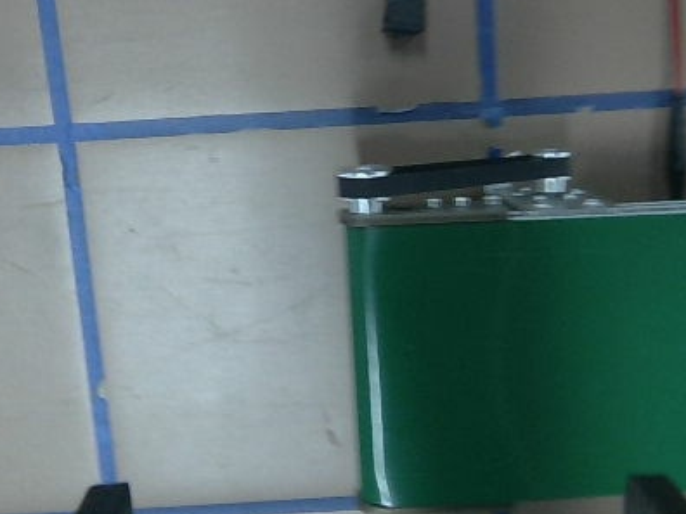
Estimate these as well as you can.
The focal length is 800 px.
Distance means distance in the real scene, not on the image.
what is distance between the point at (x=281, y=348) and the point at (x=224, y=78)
6 in
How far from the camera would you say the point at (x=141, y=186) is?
18 in
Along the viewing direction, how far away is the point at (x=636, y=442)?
17 in
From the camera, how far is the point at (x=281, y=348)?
19 in
